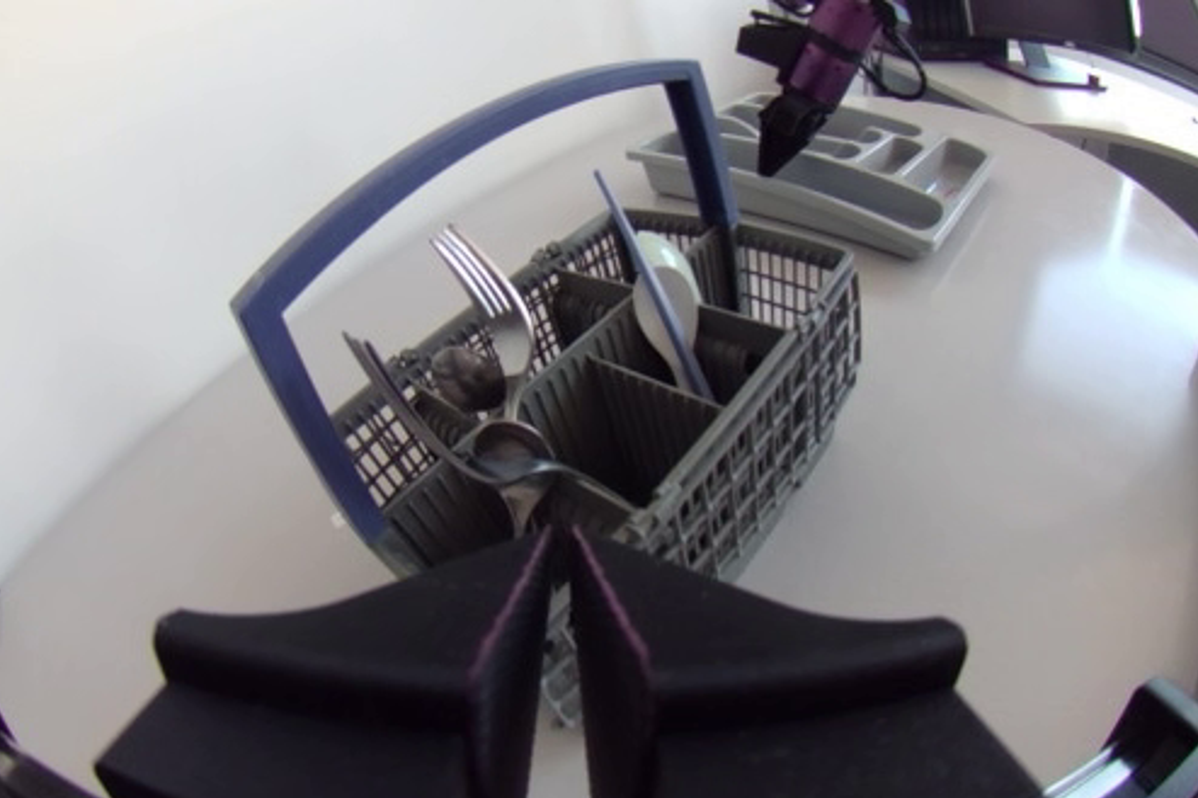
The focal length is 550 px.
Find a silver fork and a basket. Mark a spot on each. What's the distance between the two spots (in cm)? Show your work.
Silver fork: at (488, 287), depth ~ 18.9 cm
Basket: at (704, 462), depth ~ 16.2 cm
Difference across the image ~ 9.0 cm
Depth difference = 18.9 - 16.2 = 2.7 cm
Total distance = sqrt(difference across the image**2 + depth difference**2) = sqrt(9.0**2 + 2.7**2) = 9.4 cm
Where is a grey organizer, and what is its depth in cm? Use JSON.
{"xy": [881, 185], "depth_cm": 42.7}
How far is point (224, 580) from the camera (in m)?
0.34
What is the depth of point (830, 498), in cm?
26.2
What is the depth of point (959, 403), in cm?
27.4
